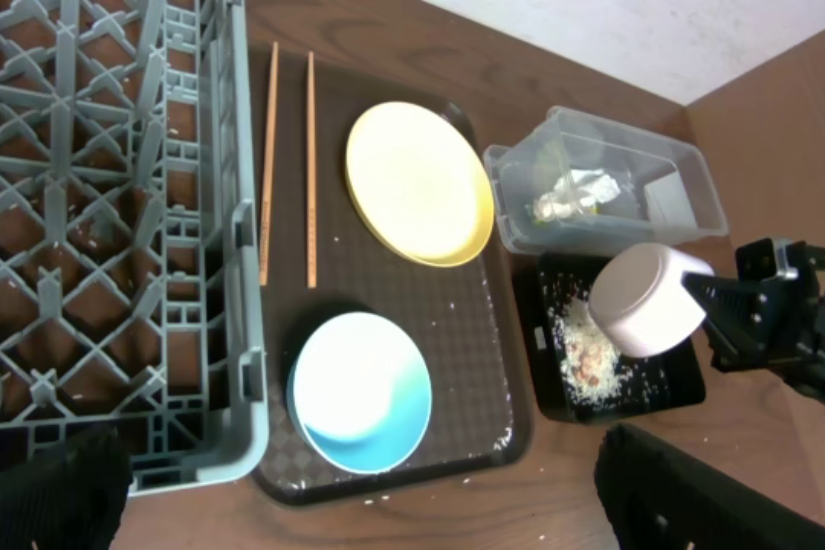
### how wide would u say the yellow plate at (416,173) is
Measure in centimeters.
18.3 centimeters.

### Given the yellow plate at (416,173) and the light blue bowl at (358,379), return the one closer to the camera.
The light blue bowl.

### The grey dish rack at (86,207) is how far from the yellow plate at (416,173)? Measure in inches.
12.5 inches.

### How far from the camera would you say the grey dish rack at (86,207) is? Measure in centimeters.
35.2 centimeters.

